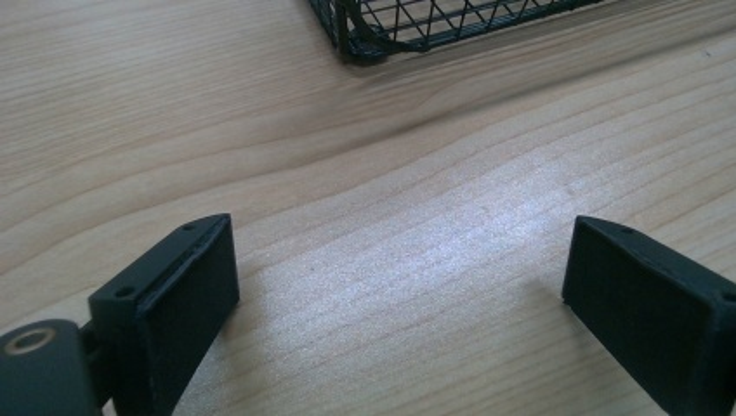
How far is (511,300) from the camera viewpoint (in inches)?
4.01

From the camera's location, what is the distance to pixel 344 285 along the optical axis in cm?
10.4

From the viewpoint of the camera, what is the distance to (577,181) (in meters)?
0.120

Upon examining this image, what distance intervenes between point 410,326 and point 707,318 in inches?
2.38

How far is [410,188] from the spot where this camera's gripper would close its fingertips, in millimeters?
15

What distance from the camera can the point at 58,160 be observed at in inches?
4.87

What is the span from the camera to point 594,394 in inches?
3.57

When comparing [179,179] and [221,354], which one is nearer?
[221,354]

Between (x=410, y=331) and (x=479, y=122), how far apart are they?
0.249 ft

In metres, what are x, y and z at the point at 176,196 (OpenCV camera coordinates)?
(-0.060, -0.004, 0.117)

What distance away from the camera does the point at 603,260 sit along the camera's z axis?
7.3 centimetres

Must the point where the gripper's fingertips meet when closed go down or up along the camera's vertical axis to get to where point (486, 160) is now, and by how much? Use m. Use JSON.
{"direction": "up", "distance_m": 0.023}

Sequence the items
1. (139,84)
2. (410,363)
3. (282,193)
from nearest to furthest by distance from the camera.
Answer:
(410,363)
(282,193)
(139,84)

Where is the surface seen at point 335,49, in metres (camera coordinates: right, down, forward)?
(-0.013, -0.063, 0.148)

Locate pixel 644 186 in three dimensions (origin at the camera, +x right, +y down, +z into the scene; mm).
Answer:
(88, -7, 119)

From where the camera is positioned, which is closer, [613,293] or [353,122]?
[613,293]

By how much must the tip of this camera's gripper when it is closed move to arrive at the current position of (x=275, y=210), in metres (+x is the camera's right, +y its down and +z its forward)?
(-0.038, -0.007, 0.001)

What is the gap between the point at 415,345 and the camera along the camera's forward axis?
96 millimetres

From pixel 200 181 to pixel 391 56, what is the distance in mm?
85

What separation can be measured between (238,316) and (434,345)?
5.2cm

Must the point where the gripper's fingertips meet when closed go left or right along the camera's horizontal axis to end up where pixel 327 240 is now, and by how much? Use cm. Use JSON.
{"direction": "left", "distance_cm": 2.2}

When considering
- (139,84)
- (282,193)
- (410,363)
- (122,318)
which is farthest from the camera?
(139,84)

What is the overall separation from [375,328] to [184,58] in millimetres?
126

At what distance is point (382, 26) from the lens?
0.153 m

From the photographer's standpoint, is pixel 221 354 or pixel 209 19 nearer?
pixel 221 354

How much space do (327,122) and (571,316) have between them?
9.6 centimetres

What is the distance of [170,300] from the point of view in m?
0.065
